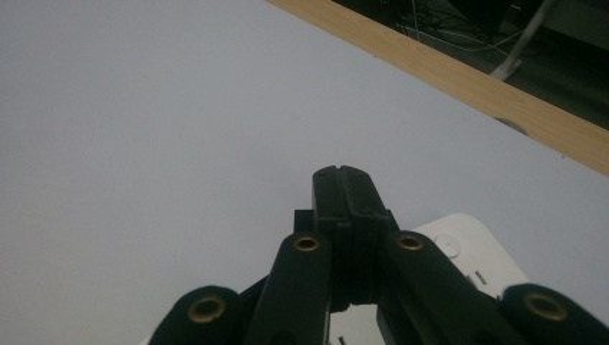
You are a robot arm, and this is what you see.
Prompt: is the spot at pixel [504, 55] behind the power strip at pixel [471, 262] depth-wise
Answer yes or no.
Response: yes

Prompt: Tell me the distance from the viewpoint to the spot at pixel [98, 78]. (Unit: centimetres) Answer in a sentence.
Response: The distance from the camera to the spot at pixel [98, 78] is 28.6cm.

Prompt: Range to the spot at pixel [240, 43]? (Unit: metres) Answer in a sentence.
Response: In camera coordinates, the spot at pixel [240, 43] has a depth of 0.330m.

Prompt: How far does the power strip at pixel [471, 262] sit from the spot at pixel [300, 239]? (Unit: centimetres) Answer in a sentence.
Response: The power strip at pixel [471, 262] lies at a distance from the spot at pixel [300, 239] of about 14.0cm.

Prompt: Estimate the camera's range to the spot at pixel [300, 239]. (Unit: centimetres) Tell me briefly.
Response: The spot at pixel [300, 239] is at a depth of 7.2cm.

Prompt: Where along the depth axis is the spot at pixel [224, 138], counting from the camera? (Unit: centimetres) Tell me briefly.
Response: The spot at pixel [224, 138] is at a depth of 25.1cm.

